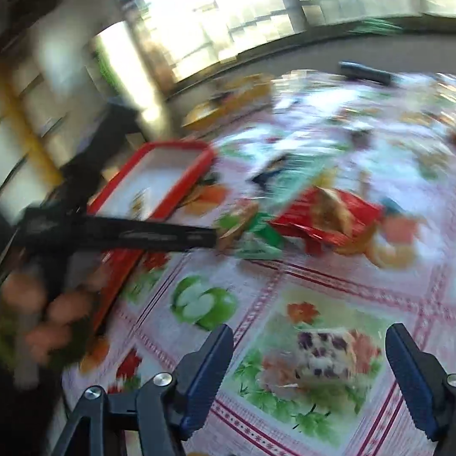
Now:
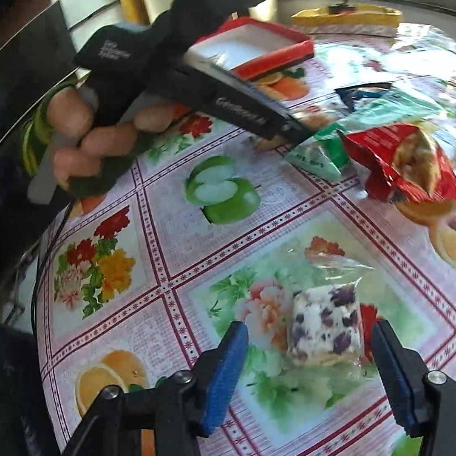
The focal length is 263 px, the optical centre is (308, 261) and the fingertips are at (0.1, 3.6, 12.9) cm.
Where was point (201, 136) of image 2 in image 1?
[163, 267]
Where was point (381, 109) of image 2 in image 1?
[288, 181]
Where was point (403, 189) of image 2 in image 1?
[329, 241]
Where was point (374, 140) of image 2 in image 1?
[292, 214]
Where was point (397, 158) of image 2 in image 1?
[315, 219]
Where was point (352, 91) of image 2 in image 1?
[264, 176]
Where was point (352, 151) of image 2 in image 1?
[281, 230]
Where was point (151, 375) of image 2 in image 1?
out of view
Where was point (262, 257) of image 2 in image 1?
[258, 337]
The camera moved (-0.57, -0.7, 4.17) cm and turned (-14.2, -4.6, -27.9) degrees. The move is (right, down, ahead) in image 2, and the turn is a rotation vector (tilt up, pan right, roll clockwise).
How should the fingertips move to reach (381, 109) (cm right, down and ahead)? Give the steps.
Match in image 1: (288, 181)
Lens distortion: too large to triangulate
Depth ≈ 17.4 cm
Right of the camera ≈ 5.7 cm
Down from the camera ≈ -11.9 cm
From the fingertips = (right, down, depth) − fingertips = (5.7, -11.9, 17.4) − (0.1, 3.6, 12.9) = (5.6, -15.5, 4.5) cm
Between the fingers? no
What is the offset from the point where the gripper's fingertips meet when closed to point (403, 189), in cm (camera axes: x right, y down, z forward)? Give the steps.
Match in image 1: (329, 241)
Lens distortion: too large to triangulate
Depth ≈ 13.8 cm
Right of the camera ≈ 5.4 cm
Down from the camera ≈ -4.1 cm
From the fingertips = (right, down, depth) − fingertips = (5.4, -4.1, 13.8) − (0.1, 3.6, 12.9) = (5.3, -7.7, 0.9) cm
Between the fingers? no
